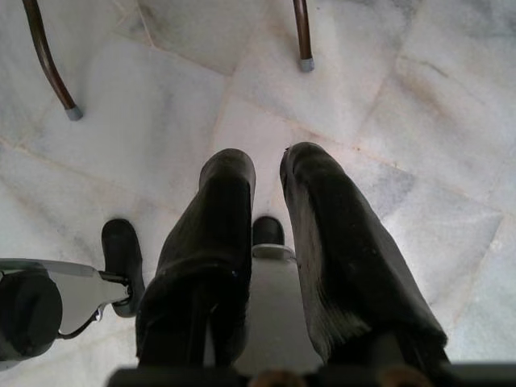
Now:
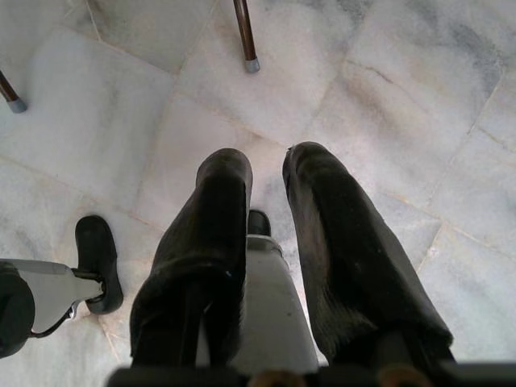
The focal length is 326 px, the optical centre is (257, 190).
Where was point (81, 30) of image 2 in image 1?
[134, 36]
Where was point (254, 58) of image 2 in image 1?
[310, 57]
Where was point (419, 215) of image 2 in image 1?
[479, 209]
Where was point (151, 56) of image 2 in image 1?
[205, 58]
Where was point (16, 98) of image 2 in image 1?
[73, 106]
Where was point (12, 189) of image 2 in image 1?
[69, 196]
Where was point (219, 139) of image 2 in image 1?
[275, 138]
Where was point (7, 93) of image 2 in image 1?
[66, 100]
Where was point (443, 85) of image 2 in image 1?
[500, 76]
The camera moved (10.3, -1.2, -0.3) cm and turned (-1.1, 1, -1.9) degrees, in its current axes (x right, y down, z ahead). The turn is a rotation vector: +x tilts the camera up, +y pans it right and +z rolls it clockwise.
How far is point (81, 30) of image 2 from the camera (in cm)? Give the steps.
In image 1: (134, 36)
Lens distortion: small
Corrected for the turn = (134, 36) rotated by (1.1, -1, 1.9) degrees = (132, 23)
Shift in x = 132 - 81 = 51 px
Pixels from centre = 132 - 257 = -125 px
Depth = (focal length * move right - pixels from centre * move ahead) / shift = (326 * 10.3 - (-125) * (-0.3)) / 51 = (3357.8 - 37.5) / 51 = 3320.3 / 51 = 65.1 cm
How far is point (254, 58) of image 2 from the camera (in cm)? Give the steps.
In image 1: (310, 57)
Lens distortion: small
Corrected for the turn = (310, 57) rotated by (1.1, -1, 1.9) degrees = (309, 52)
Shift in x = 309 - 254 = 55 px
Pixels from centre = 309 - 257 = 52 px
Depth = (focal length * move right - pixels from centre * move ahead) / shift = (326 * 10.3 - 52 * (-0.3)) / 55 = (3357.8 - (-15.6)) / 55 = 3373.4 / 55 = 61.3 cm
